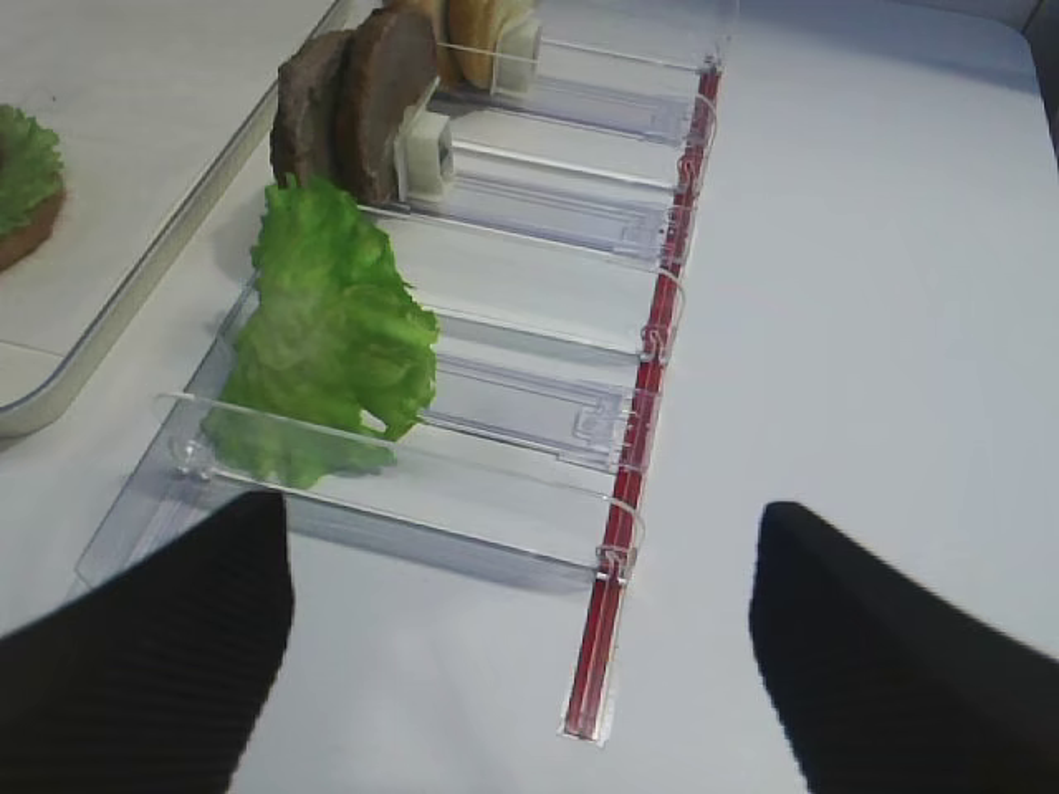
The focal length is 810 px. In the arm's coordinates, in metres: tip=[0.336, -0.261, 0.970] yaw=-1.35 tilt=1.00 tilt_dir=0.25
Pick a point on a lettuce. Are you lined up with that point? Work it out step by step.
Lettuce: at (333, 331)
Going straight down, the gripper lands at: (545, 760)
Gap right in the picture ≈ -0.074 m
Gap up in the picture ≈ 0.127 m
Picture right, in the arm's axes = (cos(yaw), sin(yaw)) = (cos(-1.35), sin(-1.35)) = (0.219, -0.976)
Picture up, in the arm's axes = (-sin(yaw), cos(yaw)) = (0.976, 0.219)
Move = gap right · picture right + gap up · picture up = -0.074 · (0.219, -0.976) + 0.127 · (0.976, 0.219) = (0.108, 0.100) m
Target = tip + move = (0.336, -0.261) + (0.108, 0.100) = (0.444, -0.161) m
Length of the move = √(0.108² + 0.100²) = 0.147 m
Lined up (within 0.02 m)? 0.147 ≥ 0.02, so no
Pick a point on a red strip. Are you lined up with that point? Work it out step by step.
Red strip: at (639, 478)
Going straight down, the gripper lands at: (545, 760)
Gap right in the picture ≈ 0.039 m
Gap up in the picture ≈ 0.104 m
Picture right, in the arm's axes = (cos(yaw), sin(yaw)) = (cos(-1.35), sin(-1.35)) = (0.219, -0.976)
Picture up, in the arm's axes = (-sin(yaw), cos(yaw)) = (0.976, 0.219)
Move = gap right · picture right + gap up · picture up = 0.039 · (0.219, -0.976) + 0.104 · (0.976, 0.219) = (0.110, -0.015) m
Target = tip + move = (0.336, -0.261) + (0.110, -0.015) = (0.446, -0.276) m
Length of the move = √(0.110² + (-0.015)²) = 0.111 m
Lined up (within 0.02 m)? 0.111 ≥ 0.02, so no
